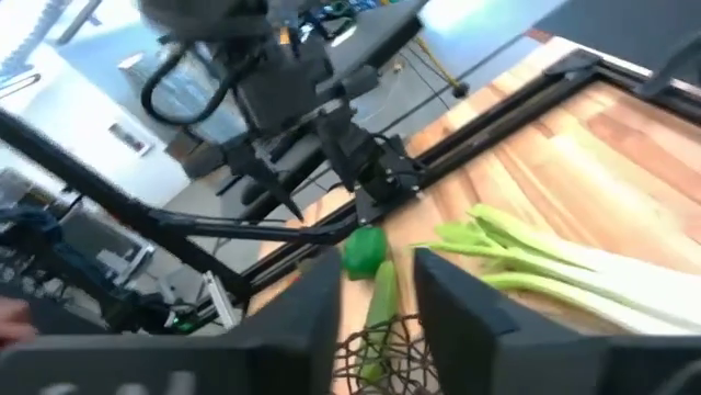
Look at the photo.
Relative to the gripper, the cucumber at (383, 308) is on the right.
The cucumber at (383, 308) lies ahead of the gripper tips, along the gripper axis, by 282 mm.
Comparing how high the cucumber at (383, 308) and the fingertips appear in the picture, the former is lower.
